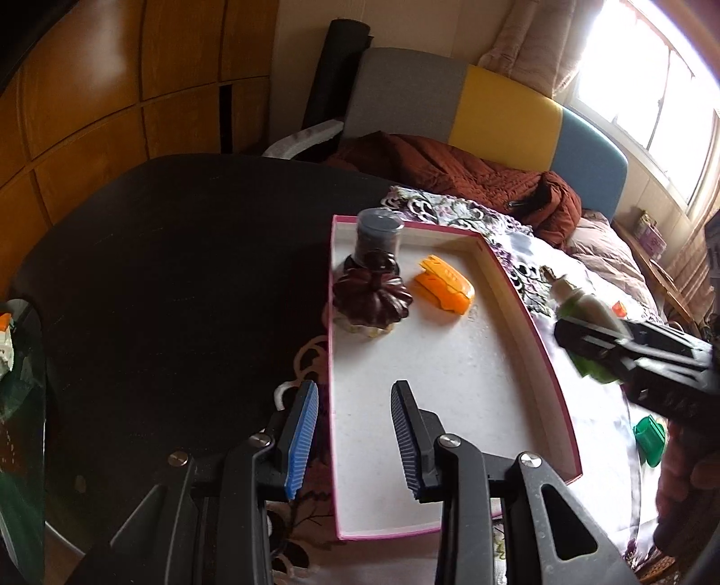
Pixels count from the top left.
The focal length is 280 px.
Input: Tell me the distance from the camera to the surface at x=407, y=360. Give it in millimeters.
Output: 222 mm
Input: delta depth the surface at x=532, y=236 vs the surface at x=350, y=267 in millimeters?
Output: 157 mm
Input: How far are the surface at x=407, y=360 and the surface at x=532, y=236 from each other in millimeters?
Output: 399 mm
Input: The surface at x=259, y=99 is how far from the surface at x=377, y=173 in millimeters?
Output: 854 mm
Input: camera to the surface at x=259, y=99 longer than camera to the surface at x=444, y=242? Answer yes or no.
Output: yes
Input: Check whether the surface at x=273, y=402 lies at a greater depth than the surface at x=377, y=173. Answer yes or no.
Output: no
